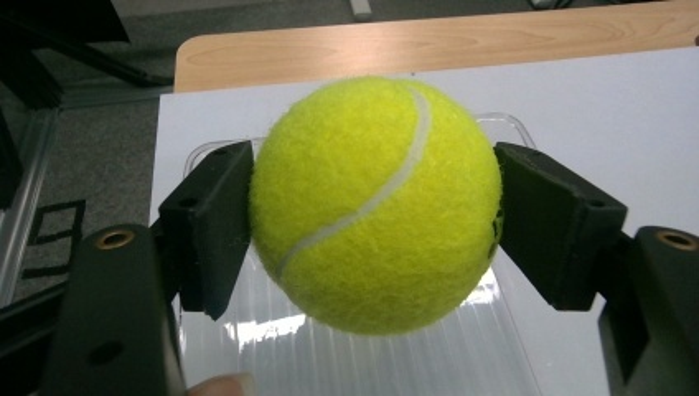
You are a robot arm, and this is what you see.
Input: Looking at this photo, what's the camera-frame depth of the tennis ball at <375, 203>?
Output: 7.8 centimeters or so.
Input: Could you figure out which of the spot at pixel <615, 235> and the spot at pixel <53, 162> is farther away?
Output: The spot at pixel <53, 162> is farther.
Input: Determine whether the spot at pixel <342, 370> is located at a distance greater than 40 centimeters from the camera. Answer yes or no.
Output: no
